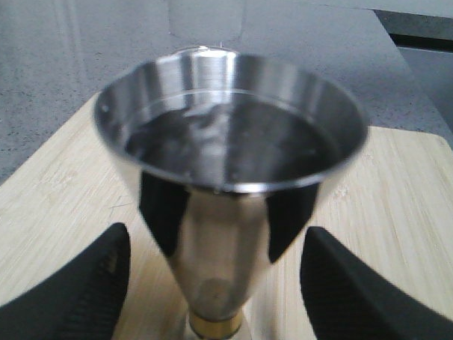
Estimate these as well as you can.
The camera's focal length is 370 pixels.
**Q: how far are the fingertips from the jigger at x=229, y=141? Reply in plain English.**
The Euclidean distance from the gripper fingertips to the jigger at x=229, y=141 is 34 millimeters.

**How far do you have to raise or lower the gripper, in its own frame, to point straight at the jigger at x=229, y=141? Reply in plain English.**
For the arm to point straight at the jigger at x=229, y=141, its up/down shift in the tool frame is 33 millimeters up.

